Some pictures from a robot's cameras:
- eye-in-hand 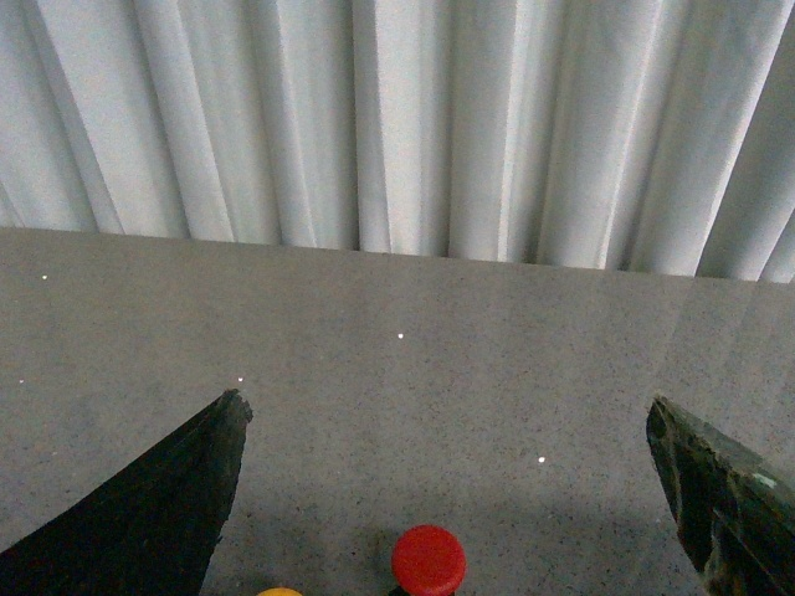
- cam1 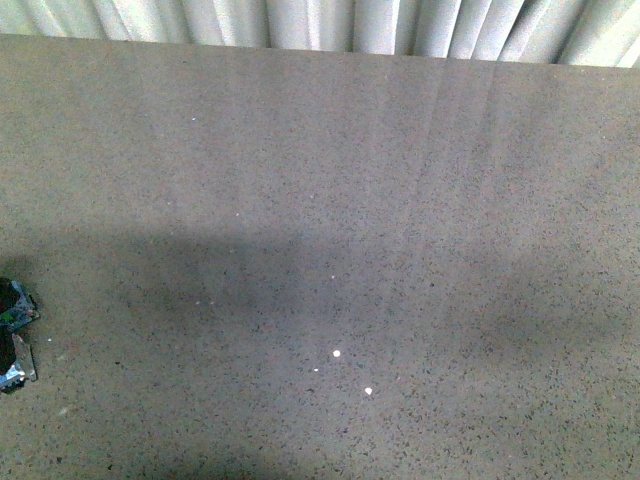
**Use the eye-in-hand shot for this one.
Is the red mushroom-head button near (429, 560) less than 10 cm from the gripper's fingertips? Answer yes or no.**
No

